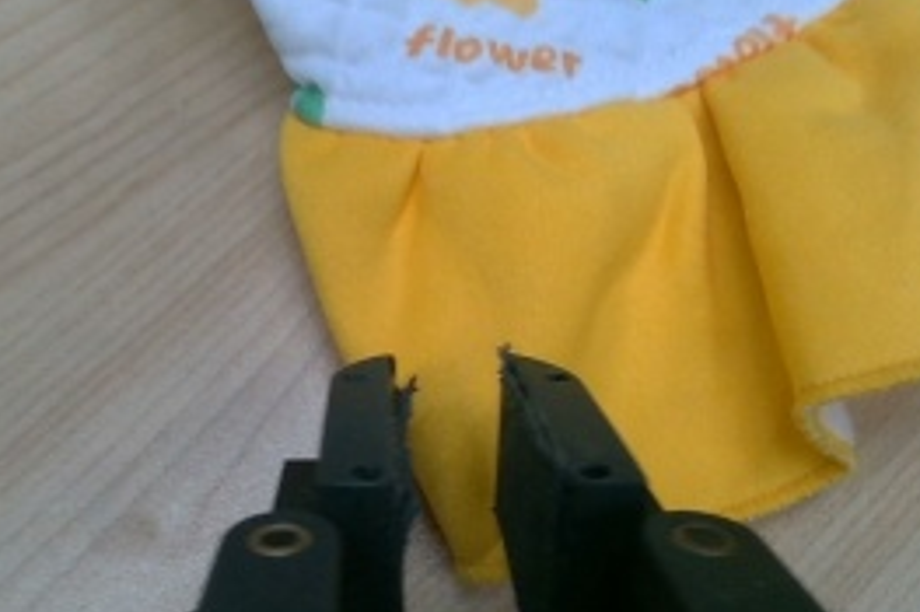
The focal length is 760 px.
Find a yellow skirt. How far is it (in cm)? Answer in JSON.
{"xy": [781, 239], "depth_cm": 12.5}
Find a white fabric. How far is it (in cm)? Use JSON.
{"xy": [428, 64], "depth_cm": 13.6}
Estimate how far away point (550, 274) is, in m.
0.113
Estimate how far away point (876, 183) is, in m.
0.114
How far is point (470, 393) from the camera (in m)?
0.104
